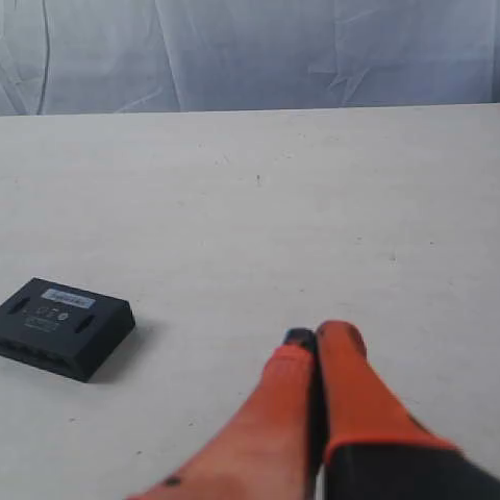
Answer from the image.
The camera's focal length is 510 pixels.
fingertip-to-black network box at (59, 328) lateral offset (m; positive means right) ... -0.160
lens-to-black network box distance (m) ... 0.330
